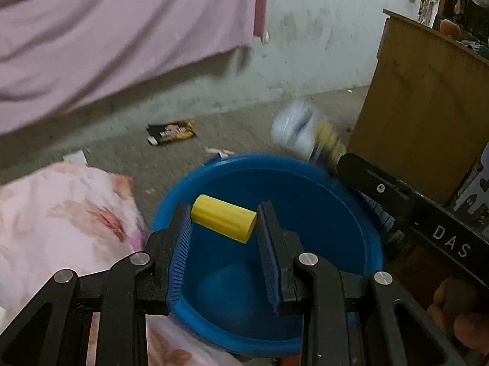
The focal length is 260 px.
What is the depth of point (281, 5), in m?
1.169
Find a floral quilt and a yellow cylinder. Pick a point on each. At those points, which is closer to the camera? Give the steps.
Floral quilt: pixel (52, 219), depth ≈ 19.8 cm
Yellow cylinder: pixel (224, 218), depth ≈ 11.2 cm
Compare the depths: 11.2 < 19.8
Answer: yellow cylinder
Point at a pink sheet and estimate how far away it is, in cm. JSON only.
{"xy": [60, 1], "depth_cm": 64.8}
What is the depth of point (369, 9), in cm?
151.8
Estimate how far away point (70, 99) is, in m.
0.818
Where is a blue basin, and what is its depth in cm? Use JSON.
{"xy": [324, 197], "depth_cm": 33.9}
